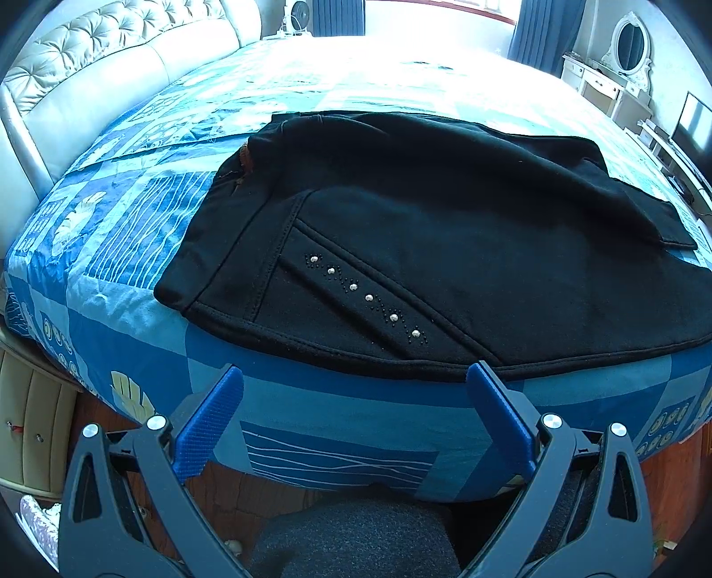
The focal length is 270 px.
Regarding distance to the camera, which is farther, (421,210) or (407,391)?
(421,210)

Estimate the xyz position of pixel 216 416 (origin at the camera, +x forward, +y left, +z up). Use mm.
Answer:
(83, 51, -48)

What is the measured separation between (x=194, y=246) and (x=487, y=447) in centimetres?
26.3

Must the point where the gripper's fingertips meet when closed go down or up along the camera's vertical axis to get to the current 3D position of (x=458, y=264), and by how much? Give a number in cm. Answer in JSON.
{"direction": "up", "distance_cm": 4.9}

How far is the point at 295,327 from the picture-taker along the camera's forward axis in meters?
0.147

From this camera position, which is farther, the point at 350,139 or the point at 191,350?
the point at 350,139

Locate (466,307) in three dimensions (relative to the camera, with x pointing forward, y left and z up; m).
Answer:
(0.148, -0.064, -0.012)

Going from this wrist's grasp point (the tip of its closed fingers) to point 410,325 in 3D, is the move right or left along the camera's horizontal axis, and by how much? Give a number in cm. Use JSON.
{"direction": "right", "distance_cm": 3.0}

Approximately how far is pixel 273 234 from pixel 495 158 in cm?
20.6

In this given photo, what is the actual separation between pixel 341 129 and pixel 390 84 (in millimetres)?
340

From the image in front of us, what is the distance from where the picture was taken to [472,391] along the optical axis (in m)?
0.103

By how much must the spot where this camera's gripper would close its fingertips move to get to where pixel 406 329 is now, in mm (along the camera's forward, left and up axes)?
(13, -28, 12)

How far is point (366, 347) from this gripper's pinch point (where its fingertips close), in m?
0.012

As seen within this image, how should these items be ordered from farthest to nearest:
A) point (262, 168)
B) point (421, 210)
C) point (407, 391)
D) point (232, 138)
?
point (232, 138) > point (262, 168) > point (421, 210) > point (407, 391)

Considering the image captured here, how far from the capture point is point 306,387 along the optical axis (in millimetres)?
150

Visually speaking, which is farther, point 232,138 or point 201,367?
point 232,138

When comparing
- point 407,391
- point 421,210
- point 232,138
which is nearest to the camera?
point 407,391

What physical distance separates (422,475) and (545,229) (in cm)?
22.0

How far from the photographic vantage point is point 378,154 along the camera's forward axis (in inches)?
8.62

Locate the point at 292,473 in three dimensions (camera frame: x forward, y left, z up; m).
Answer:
(0.186, 0.053, -0.156)

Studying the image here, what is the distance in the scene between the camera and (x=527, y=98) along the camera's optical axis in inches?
18.83

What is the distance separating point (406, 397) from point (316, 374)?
0.175 ft

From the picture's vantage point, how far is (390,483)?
0.177 m

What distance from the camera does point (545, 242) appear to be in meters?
0.175

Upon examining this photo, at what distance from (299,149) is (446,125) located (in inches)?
5.43

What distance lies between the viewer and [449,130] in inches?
8.24

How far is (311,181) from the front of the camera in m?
0.213
